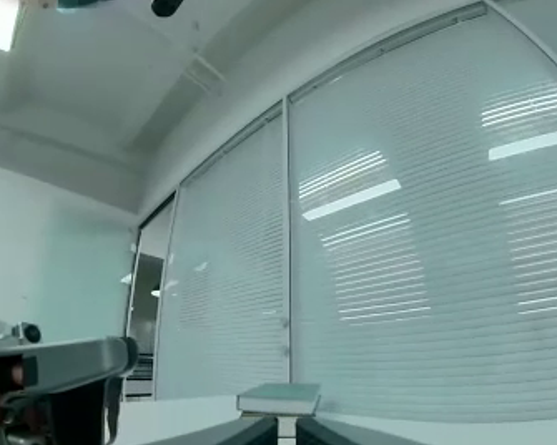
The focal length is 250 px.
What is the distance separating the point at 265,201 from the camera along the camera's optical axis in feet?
3.851

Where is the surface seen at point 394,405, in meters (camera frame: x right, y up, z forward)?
(0.310, -0.458, 0.492)

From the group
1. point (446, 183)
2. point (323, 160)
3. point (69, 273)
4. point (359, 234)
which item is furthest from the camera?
point (69, 273)

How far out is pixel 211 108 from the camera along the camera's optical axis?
2.106 metres

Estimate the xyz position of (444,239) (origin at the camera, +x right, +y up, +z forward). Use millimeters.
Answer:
(443, -26, 603)

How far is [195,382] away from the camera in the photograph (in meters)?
1.020

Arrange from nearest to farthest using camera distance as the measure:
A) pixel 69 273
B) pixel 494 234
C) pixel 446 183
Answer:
pixel 494 234, pixel 446 183, pixel 69 273

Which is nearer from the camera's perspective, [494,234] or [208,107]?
[494,234]

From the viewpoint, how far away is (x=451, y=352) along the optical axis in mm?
471

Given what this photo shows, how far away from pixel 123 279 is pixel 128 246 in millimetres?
349

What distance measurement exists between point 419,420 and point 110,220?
282.9 cm

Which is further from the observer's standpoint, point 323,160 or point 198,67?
point 198,67

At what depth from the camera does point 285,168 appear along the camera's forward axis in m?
1.154

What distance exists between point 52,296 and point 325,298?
7.435ft

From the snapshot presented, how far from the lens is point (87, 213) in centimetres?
215.7

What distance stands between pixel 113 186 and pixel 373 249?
108.70 inches

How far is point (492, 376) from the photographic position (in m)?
0.384

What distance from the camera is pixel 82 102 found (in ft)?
7.588

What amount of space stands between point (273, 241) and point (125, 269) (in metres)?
1.927

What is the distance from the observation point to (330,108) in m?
1.146

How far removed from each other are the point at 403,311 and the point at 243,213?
0.873 metres

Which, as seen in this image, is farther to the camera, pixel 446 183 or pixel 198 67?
pixel 198 67

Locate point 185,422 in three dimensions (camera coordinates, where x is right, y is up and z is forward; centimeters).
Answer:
(-23.2, -46.2, 44.8)
